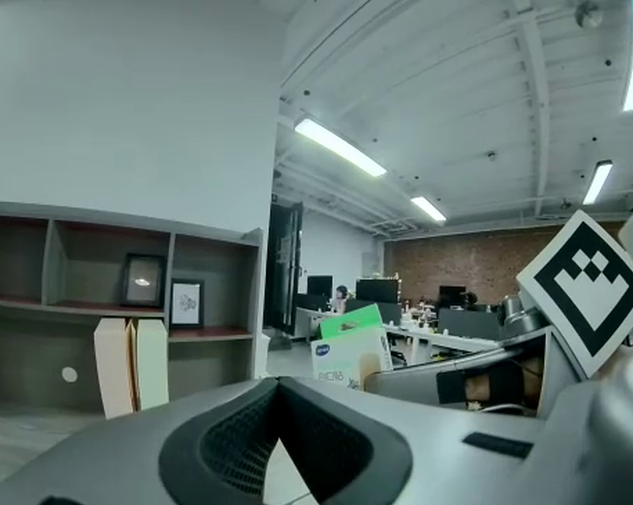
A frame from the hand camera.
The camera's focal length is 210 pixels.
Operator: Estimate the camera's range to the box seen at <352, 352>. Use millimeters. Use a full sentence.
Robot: Relative to the camera, the box seen at <352, 352> sits at a depth of 177 mm.
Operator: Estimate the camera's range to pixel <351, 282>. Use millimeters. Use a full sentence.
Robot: Relative to the camera, pixel <351, 282> sits at a depth of 4690 mm.
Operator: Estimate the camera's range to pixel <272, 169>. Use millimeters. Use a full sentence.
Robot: Relative to the camera, pixel <272, 169> sits at a depth of 834 mm.
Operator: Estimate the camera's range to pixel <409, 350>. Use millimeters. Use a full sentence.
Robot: Relative to the camera, pixel <409, 350> sits at a depth of 3762 mm.
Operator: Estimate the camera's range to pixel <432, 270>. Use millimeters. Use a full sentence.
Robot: Relative to the camera, pixel <432, 270> sits at a depth of 4866 mm.
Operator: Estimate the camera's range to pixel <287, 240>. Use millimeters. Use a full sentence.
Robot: Relative to the camera, pixel <287, 240> sits at a depth of 3733 mm.
